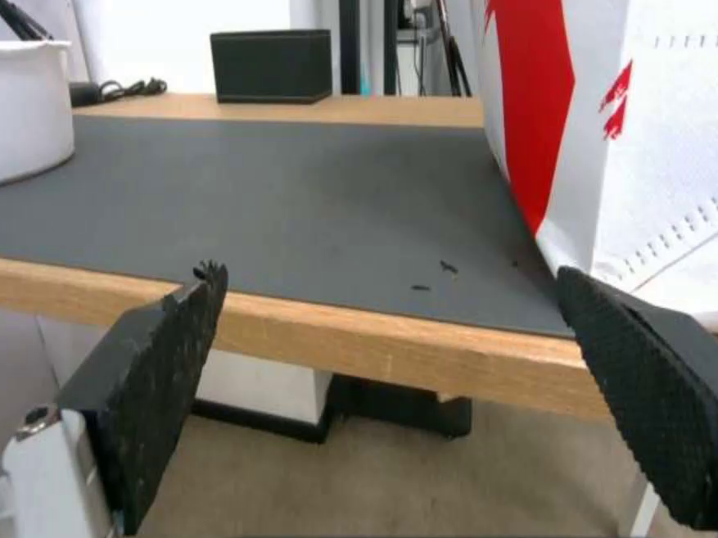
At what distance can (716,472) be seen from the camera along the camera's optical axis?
7.0cm

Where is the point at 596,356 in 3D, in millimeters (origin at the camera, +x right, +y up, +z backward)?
(64, -18, -105)

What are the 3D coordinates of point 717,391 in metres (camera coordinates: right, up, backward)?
(0.067, -0.017, -0.072)

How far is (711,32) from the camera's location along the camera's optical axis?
162mm

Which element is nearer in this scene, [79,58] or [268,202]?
[268,202]

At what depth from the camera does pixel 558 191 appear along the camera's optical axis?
0.688ft

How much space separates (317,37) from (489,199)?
0.507 m

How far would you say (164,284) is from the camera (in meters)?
0.263

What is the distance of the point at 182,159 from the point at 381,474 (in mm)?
849

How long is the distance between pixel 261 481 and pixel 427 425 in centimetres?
49.5

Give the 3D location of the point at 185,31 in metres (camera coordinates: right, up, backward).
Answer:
(-0.389, 0.400, -0.893)

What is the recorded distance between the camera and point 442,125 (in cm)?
55.0

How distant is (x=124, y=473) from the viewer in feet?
0.249

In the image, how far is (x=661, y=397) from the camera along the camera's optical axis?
82 millimetres

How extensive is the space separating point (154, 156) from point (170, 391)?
46.6 cm

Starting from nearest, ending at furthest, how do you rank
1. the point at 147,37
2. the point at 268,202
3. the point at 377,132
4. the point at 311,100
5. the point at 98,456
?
the point at 98,456 < the point at 268,202 < the point at 377,132 < the point at 311,100 < the point at 147,37

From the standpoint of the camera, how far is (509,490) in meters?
1.032

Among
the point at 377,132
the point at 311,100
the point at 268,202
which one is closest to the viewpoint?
the point at 268,202

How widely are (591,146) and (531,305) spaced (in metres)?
0.073

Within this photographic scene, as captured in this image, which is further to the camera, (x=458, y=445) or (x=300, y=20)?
(x=458, y=445)

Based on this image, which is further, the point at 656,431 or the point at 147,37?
the point at 147,37

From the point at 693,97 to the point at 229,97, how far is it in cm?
75.5

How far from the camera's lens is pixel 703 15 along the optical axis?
0.161 metres
